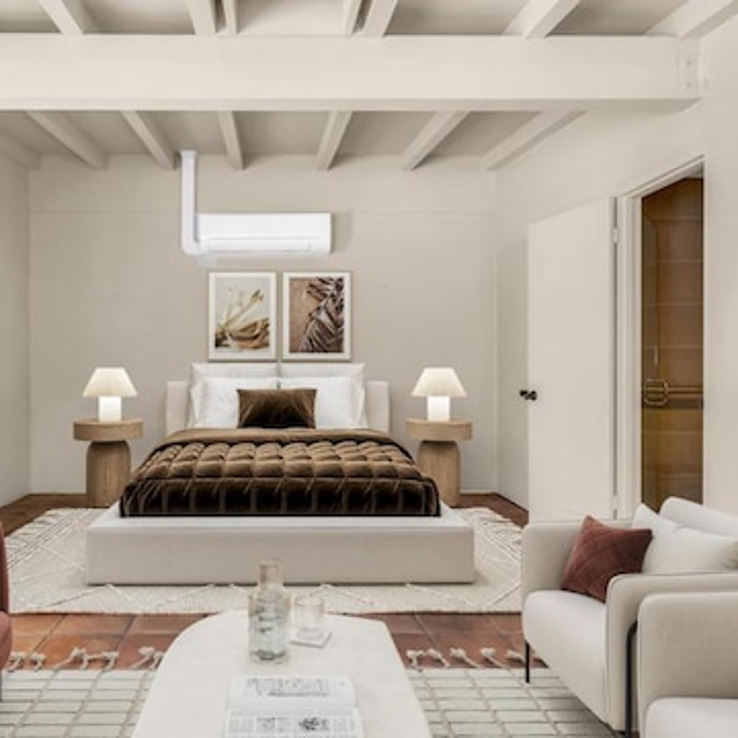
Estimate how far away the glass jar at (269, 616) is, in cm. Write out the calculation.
Opposite edges: (269, 560), (269, 661)
Physical span ≈ 27.3 cm
Span in pixels = 661 − 560 = 101 px
Focal length ≈ 710 px
Depth = focal length × physical span ÷ span in pixels = 710 × 27.3 ÷ 101 = 191.9 cm
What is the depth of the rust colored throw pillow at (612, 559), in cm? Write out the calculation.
Opposite edges: (618, 526), (596, 600)
Physical span ≈ 25.8 cm
Span in pixels = √((618 − 596)² + (600 − 526)²) = 77 px
Depth = focal length × physical span ÷ span in pixels = 710 × 25.8 ÷ 77 = 237.9 cm
